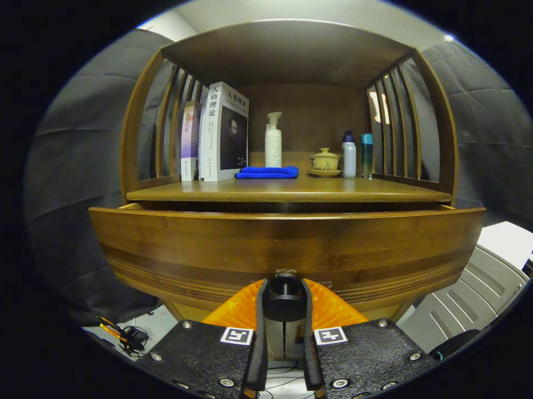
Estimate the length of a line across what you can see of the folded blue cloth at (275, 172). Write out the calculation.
Physical span: about 14.2 cm
Edge pixels: (239, 172), (298, 172)
Span in pixels = 298 - 239 = 59 px
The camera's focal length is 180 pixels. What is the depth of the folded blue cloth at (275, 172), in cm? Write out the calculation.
Distance = focal length * physical span / span in pixels = 180 * 14.2 / 59 = 43.3 cm
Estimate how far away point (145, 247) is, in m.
0.16
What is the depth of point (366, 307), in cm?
16.1
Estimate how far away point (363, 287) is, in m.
0.16
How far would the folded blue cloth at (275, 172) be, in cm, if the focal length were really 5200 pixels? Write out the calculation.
Distance = focal length * physical span / span in pixels = 5200 * 14.2 / 59 = 1251.5 cm
